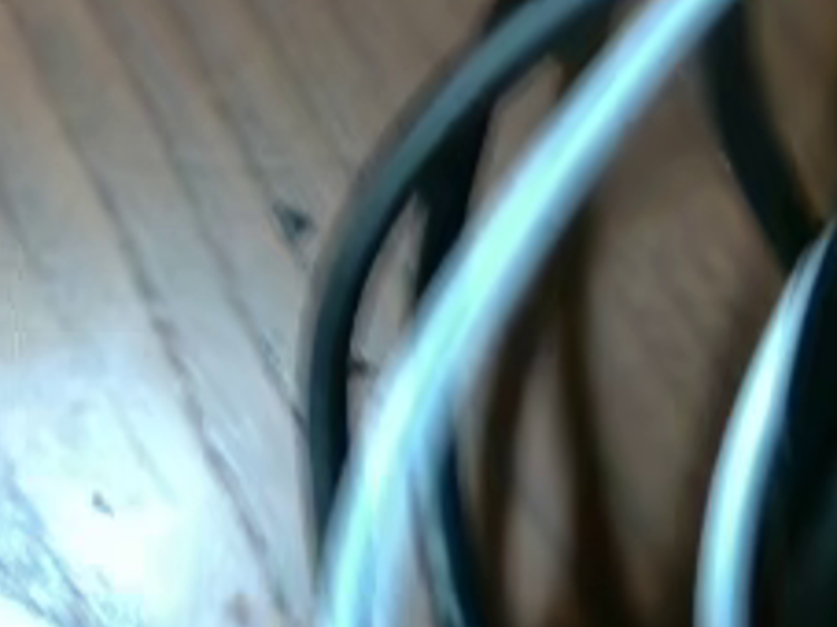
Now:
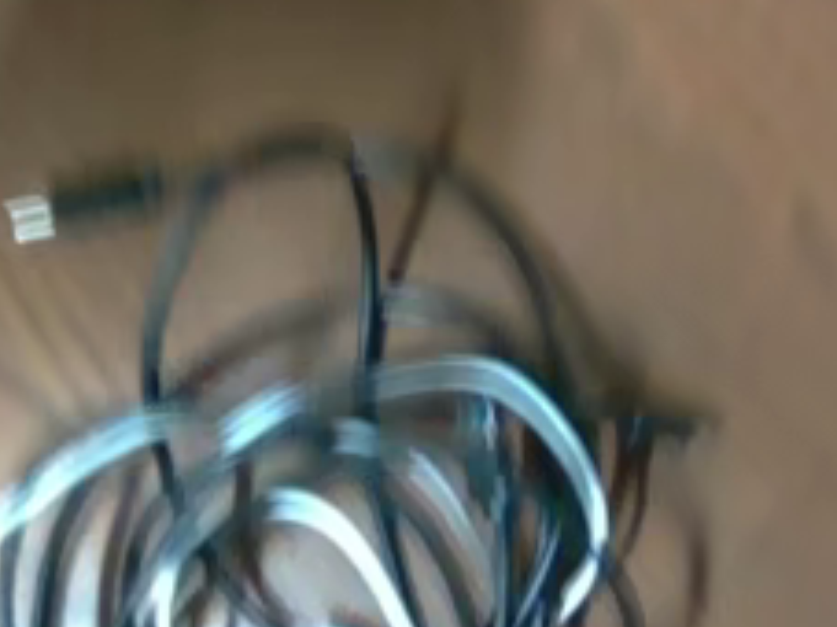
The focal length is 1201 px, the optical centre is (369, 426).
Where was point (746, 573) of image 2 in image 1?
out of view
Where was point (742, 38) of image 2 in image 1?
out of view
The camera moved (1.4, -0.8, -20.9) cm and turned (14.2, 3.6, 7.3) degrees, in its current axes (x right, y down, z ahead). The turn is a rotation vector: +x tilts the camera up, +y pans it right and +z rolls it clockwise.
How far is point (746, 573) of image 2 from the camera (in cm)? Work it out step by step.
In image 1: out of view, so can't triangulate
Depth ≈ 31.2 cm
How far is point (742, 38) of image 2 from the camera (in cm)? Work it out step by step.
In image 1: out of view, so can't triangulate
Depth ≈ 33.3 cm
